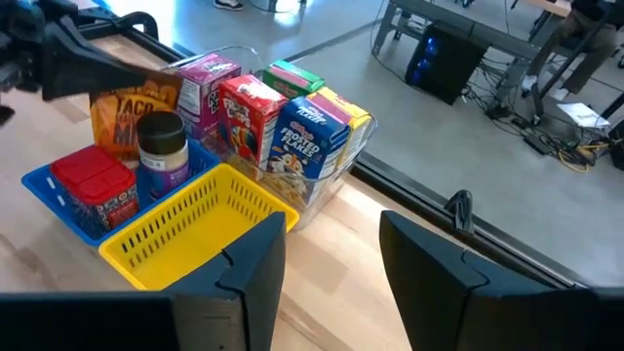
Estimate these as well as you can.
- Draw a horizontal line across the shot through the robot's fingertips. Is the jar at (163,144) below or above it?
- Above.
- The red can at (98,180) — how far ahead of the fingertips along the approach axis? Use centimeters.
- 16.5 cm.
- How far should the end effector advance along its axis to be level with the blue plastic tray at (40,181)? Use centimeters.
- 18.6 cm.
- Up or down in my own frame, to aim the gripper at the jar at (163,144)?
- Down.
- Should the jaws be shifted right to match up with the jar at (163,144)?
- No.
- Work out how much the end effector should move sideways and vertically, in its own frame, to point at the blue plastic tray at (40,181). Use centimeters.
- Left 27.2 cm, then down 5.9 cm.
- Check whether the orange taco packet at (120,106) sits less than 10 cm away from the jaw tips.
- No.
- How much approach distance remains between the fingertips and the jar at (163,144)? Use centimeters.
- 19.4 cm.
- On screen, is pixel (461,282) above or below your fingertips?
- Below.
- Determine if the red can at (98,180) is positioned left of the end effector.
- Yes.
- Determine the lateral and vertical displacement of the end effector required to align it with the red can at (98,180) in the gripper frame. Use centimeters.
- Left 20.0 cm, then down 4.9 cm.
